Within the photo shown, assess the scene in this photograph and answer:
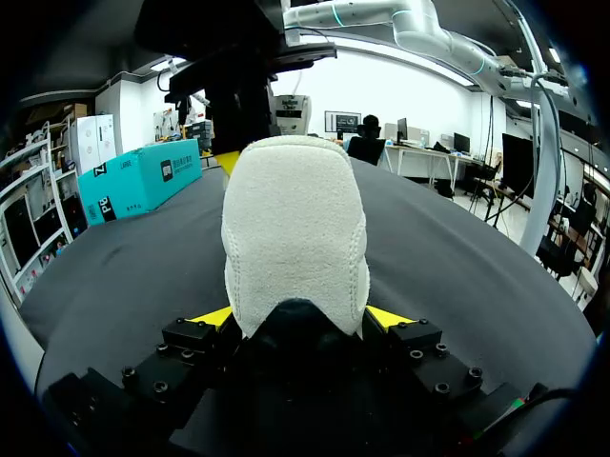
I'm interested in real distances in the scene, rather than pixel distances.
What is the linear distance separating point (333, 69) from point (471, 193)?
357.6cm

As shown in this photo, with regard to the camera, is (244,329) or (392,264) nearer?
(244,329)

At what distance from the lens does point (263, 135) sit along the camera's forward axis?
4.41 inches

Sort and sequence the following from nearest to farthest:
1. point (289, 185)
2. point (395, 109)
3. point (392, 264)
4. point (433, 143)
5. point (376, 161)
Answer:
point (289, 185), point (392, 264), point (376, 161), point (395, 109), point (433, 143)

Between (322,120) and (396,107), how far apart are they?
1425 mm

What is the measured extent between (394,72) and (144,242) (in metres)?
4.138

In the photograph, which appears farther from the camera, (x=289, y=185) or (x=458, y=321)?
(x=458, y=321)

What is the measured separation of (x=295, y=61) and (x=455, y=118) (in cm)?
489.5

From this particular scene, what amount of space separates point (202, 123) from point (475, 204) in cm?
453.4

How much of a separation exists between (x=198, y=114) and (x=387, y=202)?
340.4 cm

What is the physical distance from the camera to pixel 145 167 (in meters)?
0.337

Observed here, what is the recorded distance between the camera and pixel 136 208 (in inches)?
13.94

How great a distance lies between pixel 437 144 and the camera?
112.69 inches

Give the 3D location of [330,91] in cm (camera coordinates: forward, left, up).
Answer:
(262.8, -43.0, 227.1)

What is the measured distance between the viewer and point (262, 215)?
0.244 ft

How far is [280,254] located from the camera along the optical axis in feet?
0.245

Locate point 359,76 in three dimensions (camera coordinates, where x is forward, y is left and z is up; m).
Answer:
(2.526, -0.947, 2.638)

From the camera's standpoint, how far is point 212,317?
8.1 centimetres

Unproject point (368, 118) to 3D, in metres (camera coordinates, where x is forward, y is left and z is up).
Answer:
(1.910, -0.728, 1.290)

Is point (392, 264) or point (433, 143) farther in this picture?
point (433, 143)

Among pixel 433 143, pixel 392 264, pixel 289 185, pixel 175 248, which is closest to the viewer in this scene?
pixel 289 185

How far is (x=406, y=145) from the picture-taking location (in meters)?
2.789

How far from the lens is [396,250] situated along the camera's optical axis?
20.9cm
